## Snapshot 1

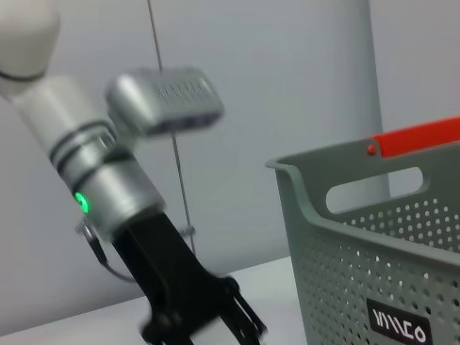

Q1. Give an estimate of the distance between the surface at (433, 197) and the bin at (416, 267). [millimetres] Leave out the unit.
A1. 266

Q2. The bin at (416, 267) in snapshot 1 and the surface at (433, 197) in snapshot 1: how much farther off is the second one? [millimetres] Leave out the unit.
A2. 247

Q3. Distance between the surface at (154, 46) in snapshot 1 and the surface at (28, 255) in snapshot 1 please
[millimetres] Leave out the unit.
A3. 346

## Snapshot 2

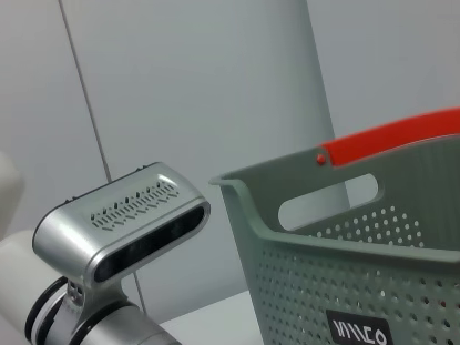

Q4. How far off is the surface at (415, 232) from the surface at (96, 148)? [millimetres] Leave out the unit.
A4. 431

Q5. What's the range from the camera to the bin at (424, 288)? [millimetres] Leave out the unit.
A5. 336

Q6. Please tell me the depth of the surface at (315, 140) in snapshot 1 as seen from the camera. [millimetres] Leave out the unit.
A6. 921

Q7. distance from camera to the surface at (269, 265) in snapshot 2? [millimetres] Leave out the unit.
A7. 472

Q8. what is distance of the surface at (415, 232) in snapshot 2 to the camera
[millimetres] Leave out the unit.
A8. 627

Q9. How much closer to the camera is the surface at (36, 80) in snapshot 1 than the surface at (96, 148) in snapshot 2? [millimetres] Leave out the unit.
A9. 356

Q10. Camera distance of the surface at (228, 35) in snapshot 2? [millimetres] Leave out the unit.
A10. 940

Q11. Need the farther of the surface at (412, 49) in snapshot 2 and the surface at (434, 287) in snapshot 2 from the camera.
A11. surface at (412, 49) in snapshot 2

